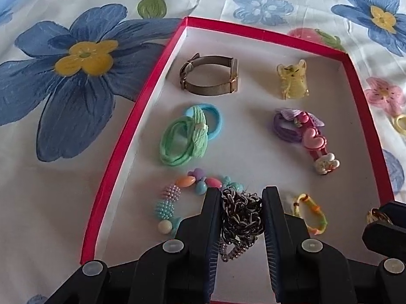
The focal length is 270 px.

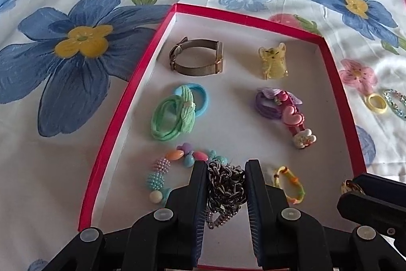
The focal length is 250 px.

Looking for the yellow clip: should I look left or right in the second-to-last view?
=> right
